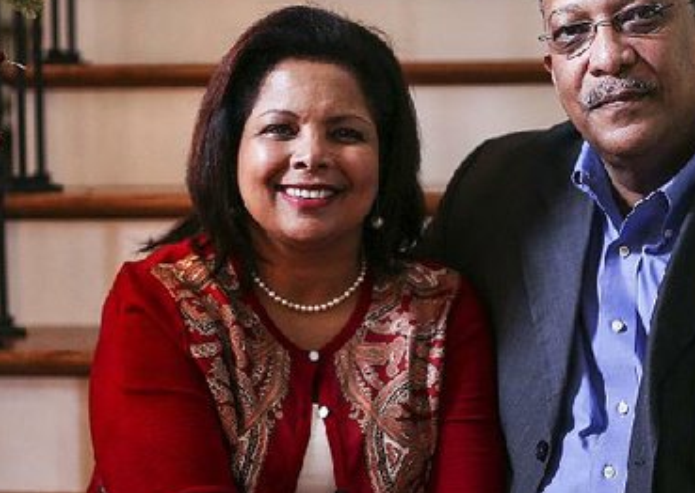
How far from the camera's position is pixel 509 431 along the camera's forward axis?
1808mm

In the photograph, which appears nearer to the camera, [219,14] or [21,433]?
[21,433]

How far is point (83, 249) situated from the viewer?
8.82 feet

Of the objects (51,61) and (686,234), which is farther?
(51,61)

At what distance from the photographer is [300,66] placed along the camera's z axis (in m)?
1.83

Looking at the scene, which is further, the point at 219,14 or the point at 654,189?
the point at 219,14

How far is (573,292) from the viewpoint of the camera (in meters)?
1.80

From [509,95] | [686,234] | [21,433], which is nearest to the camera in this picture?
[686,234]

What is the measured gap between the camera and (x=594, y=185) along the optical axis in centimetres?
184

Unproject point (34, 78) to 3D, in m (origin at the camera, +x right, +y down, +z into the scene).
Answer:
(-0.56, -0.30, 2.93)

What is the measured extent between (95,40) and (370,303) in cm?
173

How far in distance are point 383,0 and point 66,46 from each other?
0.65 meters

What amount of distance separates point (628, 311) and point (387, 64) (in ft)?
1.28

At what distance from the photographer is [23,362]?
2.36m

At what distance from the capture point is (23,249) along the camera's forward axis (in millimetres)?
2696

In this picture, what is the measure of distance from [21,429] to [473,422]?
2.83ft

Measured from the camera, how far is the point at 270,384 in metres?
1.78

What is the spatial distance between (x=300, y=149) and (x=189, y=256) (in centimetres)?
18

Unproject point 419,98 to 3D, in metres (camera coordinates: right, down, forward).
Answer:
(0.13, -0.27, 3.06)

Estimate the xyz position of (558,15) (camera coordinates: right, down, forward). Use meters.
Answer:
(0.23, -0.25, 1.79)

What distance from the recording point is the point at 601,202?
1.83m

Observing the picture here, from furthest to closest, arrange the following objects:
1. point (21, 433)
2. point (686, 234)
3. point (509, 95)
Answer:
point (509, 95), point (21, 433), point (686, 234)

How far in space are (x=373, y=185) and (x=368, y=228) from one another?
0.10 metres
